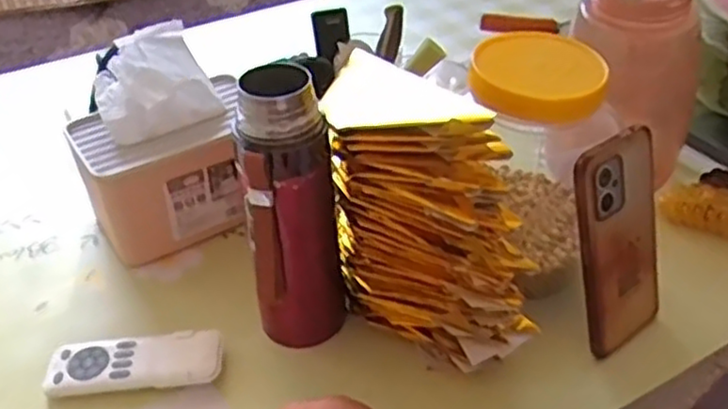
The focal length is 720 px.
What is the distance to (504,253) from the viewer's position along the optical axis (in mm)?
482

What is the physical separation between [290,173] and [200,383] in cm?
17.1

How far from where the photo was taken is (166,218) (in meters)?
0.62

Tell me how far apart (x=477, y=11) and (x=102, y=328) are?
27.19 inches

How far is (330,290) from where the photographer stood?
1.821 feet

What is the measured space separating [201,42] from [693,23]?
0.87 meters

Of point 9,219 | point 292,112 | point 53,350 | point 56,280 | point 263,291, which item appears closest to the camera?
point 292,112

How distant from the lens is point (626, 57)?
0.62 meters

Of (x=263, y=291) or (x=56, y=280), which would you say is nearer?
(x=263, y=291)

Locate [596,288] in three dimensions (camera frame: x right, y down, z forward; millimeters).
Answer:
(165, 59, 507)

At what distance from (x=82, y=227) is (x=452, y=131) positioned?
40.6cm

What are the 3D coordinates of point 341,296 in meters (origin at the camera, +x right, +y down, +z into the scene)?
(-0.017, 0.072, 0.562)

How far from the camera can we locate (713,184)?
2.090 ft

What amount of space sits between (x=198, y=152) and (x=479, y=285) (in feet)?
0.88

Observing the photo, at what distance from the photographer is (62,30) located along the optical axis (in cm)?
132.0

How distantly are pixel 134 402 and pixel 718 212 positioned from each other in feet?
1.64

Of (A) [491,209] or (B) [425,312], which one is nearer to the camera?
(A) [491,209]

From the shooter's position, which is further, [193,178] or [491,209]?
[193,178]

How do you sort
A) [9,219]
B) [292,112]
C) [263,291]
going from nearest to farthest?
1. [292,112]
2. [263,291]
3. [9,219]

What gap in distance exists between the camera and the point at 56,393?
52.1 centimetres

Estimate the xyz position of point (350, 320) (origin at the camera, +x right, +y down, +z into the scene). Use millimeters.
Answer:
(-11, 92, 567)

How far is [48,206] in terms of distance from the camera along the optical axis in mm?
706

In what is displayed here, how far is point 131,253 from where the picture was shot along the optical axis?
0.62 metres
